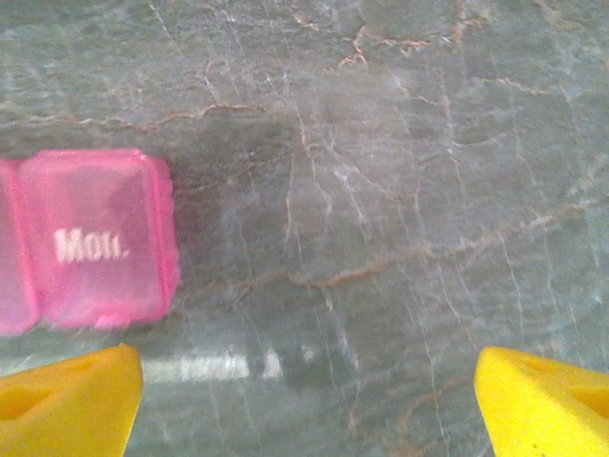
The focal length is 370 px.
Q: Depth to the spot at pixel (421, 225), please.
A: It's roughly 11.9 centimetres from the lens.
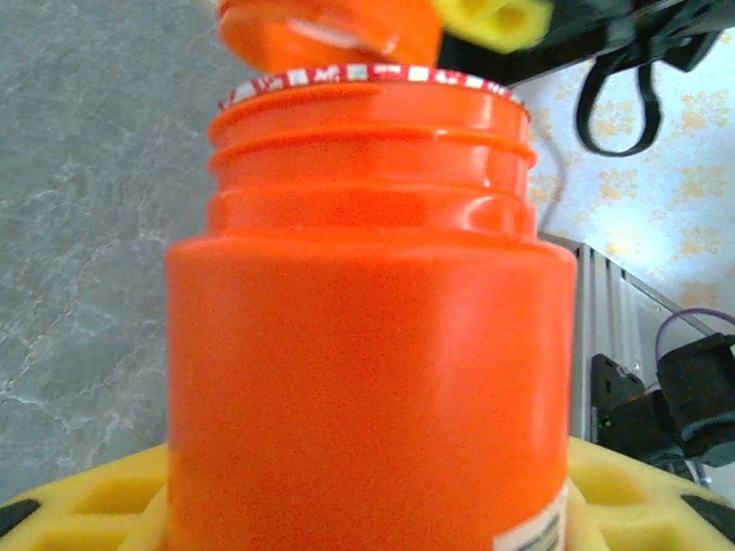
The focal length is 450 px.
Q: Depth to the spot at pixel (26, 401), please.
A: It's roughly 26.3 centimetres from the lens.
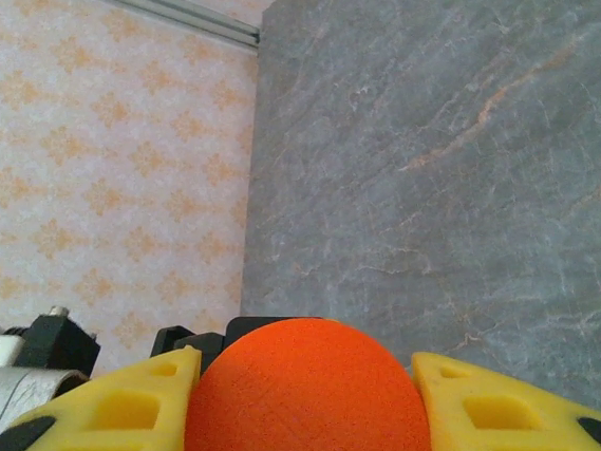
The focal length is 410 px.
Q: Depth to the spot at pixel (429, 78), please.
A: It's roughly 38.1 centimetres from the lens.
